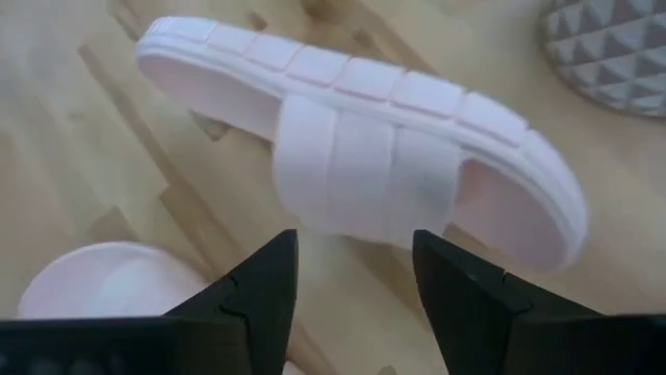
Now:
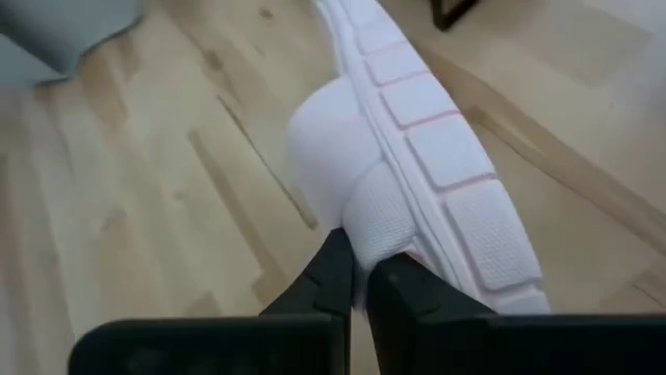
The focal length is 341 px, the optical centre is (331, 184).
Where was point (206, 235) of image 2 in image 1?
[108, 154]
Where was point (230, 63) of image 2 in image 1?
out of view
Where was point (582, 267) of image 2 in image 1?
hidden
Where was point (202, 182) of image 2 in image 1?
[100, 101]
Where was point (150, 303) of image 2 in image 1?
[49, 223]
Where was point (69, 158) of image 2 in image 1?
out of view
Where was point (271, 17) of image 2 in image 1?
out of view
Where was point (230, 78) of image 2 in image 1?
out of view
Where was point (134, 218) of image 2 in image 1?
[22, 140]
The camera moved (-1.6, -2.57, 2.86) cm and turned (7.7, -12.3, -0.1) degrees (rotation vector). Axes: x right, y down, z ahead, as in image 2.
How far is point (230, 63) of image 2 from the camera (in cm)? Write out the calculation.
In image 1: out of view, so can't triangulate
Depth ≈ 30.9 cm
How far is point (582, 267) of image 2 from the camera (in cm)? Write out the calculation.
In image 1: hidden, so can't triangulate
Depth ≈ 16.2 cm
